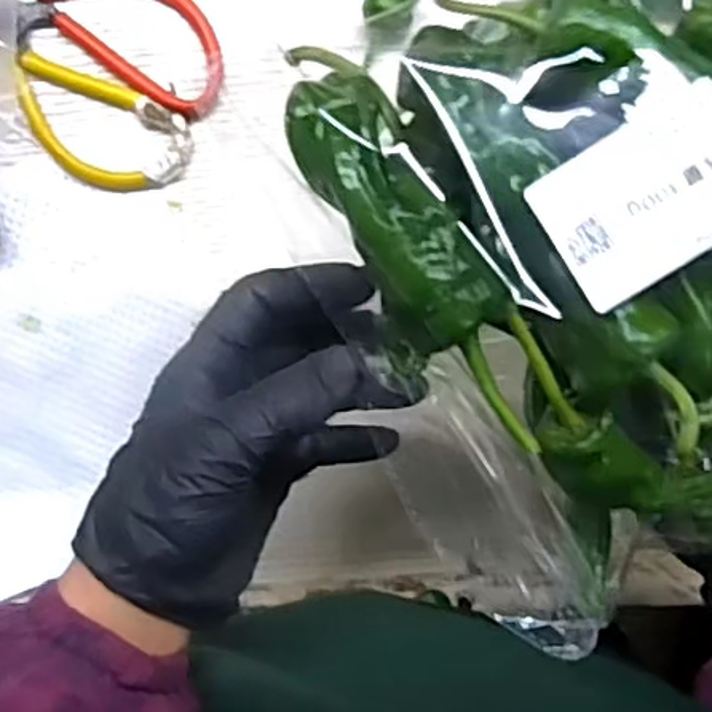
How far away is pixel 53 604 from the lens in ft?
0.919

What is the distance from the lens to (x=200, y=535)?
0.890ft

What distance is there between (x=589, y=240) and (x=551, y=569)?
12.2 cm

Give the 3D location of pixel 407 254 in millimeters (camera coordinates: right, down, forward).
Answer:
(15, -29, 272)

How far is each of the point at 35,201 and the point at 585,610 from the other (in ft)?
1.029

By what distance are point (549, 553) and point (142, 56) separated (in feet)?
0.976

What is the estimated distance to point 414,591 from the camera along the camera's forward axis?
44.2 cm

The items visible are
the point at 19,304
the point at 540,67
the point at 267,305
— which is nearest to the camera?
the point at 540,67

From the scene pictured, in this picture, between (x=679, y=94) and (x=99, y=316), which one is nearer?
(x=679, y=94)

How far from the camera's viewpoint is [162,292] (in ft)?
1.460

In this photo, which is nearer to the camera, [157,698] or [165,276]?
[157,698]

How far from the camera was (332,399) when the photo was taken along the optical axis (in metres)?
0.274

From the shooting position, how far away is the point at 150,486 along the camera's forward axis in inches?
10.50

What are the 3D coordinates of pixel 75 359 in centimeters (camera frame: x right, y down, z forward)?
(-14.0, 0.2, 44.3)

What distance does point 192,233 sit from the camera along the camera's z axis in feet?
1.462

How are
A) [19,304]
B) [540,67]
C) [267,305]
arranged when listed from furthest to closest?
[19,304] > [267,305] > [540,67]

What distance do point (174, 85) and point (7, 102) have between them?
0.081 metres

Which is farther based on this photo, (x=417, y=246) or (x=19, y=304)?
(x=19, y=304)

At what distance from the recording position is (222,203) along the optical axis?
1.460 feet

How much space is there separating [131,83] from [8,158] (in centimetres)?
6.9

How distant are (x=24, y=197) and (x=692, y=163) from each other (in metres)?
0.309

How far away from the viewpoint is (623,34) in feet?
0.882

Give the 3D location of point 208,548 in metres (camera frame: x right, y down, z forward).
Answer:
(-0.047, 0.061, 0.278)
